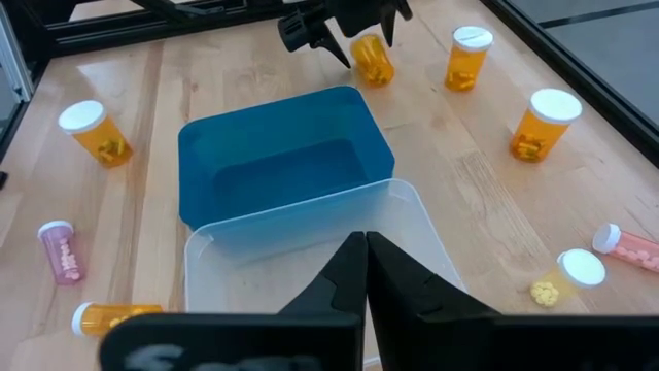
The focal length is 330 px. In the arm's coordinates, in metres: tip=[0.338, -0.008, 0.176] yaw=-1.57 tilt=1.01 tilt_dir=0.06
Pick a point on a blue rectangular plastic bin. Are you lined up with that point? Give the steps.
Blue rectangular plastic bin: at (283, 164)
Going straight down, the gripper lands at: (365, 356)
Gap right in the image ≈ -0.081 m
Gap up in the image ≈ 0.198 m
Image right, in the arm's axes = (cos(yaw), sin(yaw)) = (cos(-1.57), sin(-1.57)) = (0.001, -1.000)
Image up, in the arm's axes = (-sin(yaw), cos(yaw)) = (1.000, 0.001)
Move = gap right × image right + gap up × image up = -0.081 × (0.001, -1.000) + 0.198 × (1.000, 0.001) = (0.198, 0.081) m
Target = tip + move = (0.338, -0.008) + (0.198, 0.081) = (0.536, 0.073) m
Distance to move = √(0.198² + 0.081²) = 0.214 m
Lined up (within 0.02 m)? 0.214 ≥ 0.02, so no
